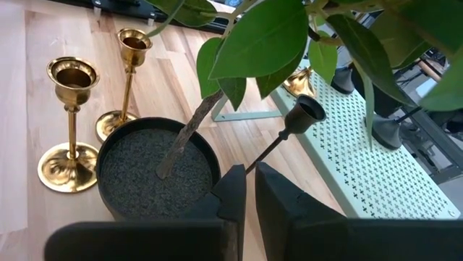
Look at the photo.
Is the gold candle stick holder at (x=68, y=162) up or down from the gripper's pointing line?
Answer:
down
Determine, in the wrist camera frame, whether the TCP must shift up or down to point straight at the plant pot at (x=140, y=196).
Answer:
down
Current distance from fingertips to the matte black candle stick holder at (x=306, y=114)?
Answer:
12.0 centimetres
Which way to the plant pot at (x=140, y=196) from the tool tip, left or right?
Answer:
left
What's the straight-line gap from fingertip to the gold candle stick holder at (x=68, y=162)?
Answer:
26.3 centimetres
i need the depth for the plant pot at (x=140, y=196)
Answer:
21.9 centimetres
